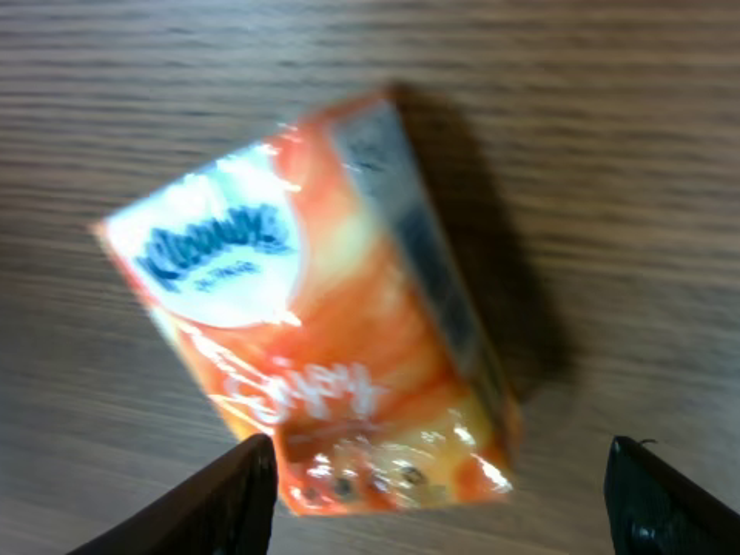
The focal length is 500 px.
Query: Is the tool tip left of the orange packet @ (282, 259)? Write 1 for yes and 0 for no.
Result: 0
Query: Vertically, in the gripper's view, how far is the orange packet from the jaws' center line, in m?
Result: up by 0.041 metres
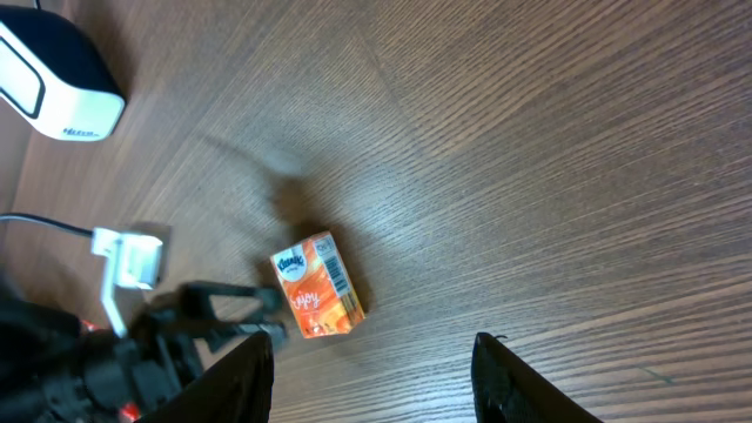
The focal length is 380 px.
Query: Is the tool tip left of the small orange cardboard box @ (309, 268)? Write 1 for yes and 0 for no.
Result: 0
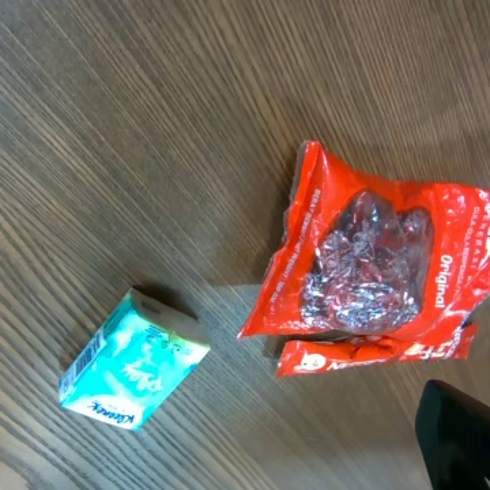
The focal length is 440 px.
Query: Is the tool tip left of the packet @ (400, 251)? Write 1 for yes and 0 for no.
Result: 1
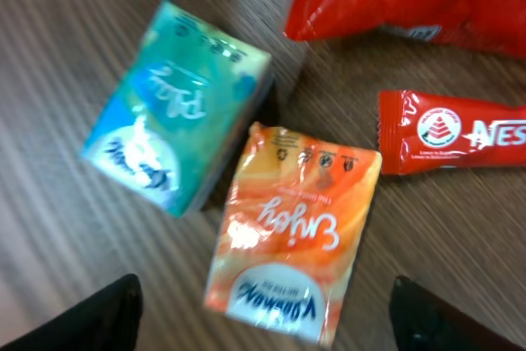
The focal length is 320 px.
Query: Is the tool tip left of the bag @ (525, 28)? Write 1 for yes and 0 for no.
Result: 1
